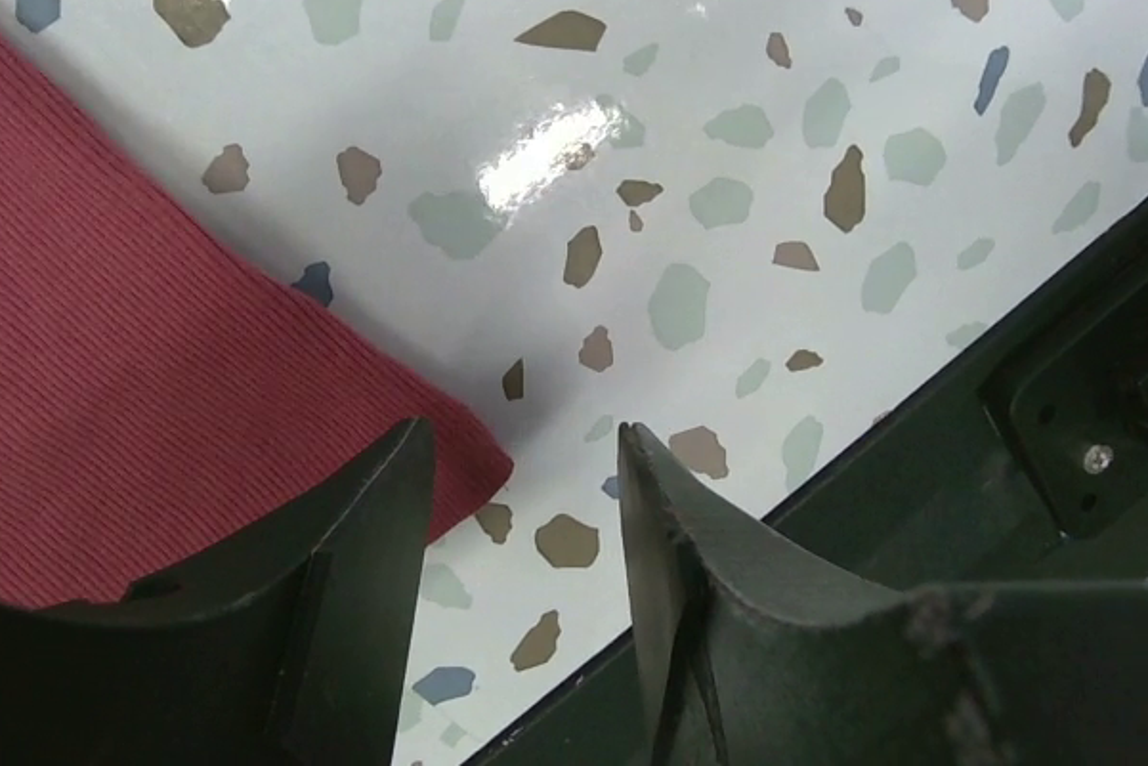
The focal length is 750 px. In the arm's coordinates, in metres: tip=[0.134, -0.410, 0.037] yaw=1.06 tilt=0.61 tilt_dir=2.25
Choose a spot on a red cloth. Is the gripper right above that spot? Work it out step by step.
Red cloth: at (142, 394)
Spot straight below the gripper: (500, 390)
Error right in the image: about -0.072 m
Error up in the image: about 0.009 m
Image right, in the arm's axes = (cos(yaw), sin(yaw)) = (cos(1.06), sin(1.06)) = (0.489, 0.872)
Image up, in the arm's axes = (-sin(yaw), cos(yaw)) = (-0.872, 0.489)
Move = error right * image right + error up * image up = -0.072 * (0.489, 0.872) + 0.009 * (-0.872, 0.489) = (-0.043, -0.058) m
New position = tip + move = (0.134, -0.410) + (-0.043, -0.058) = (0.091, -0.468) m
Length of the move = sqrt((-0.043)^2 + (-0.058)^2) = 0.072 m
Lined up (within 0.02 m)? 0.072 >= 0.02, so no
